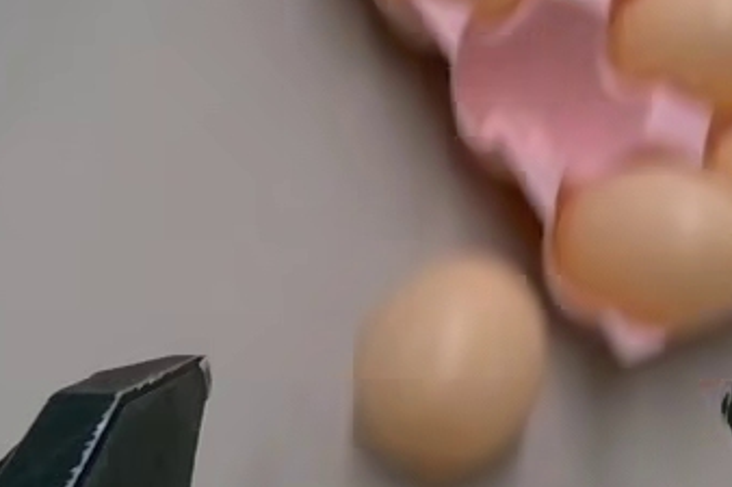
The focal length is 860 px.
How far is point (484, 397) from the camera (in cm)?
17.0
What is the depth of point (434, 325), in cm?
17.2
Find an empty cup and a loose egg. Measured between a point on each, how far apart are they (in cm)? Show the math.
Empty cup: at (542, 66), depth ≈ 22.8 cm
Loose egg: at (449, 369), depth ≈ 16.8 cm
Difference in the image plane ≈ 8.4 cm
Depth difference = 22.8 − 16.8 = 6.0 cm
Total distance = √(difference in the image plane² + depth difference²) = √(8.4² + 6.0²) = 10.3 cm
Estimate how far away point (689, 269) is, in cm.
19.0
